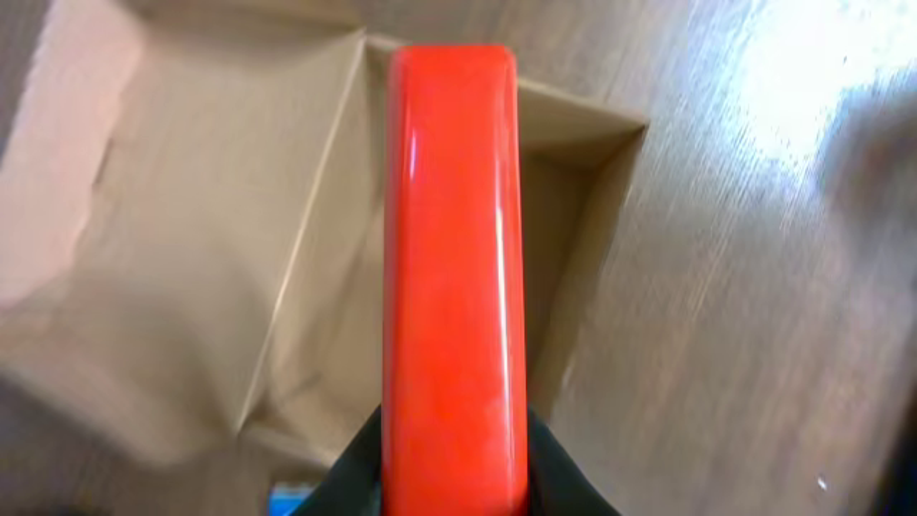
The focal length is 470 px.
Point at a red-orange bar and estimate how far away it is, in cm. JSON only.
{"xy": [453, 399], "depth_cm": 6.6}
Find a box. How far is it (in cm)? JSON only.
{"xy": [192, 187], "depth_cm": 22.5}
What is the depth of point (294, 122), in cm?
21.0
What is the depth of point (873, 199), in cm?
29.0
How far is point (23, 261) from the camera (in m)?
0.23
